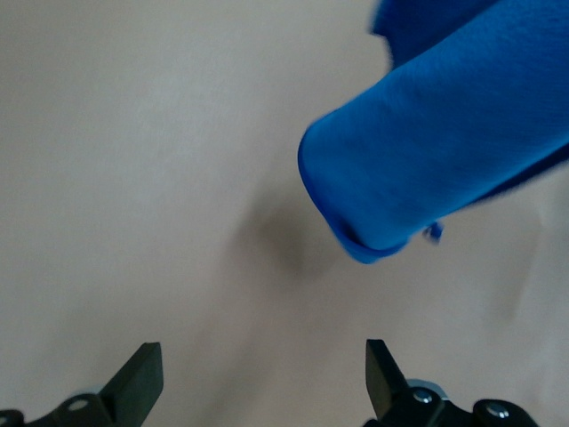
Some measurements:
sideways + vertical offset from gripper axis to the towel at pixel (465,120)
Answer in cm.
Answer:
It's 9.4cm right and 10.8cm up in the gripper's frame.
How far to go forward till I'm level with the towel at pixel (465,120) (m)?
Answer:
About 0.006m.
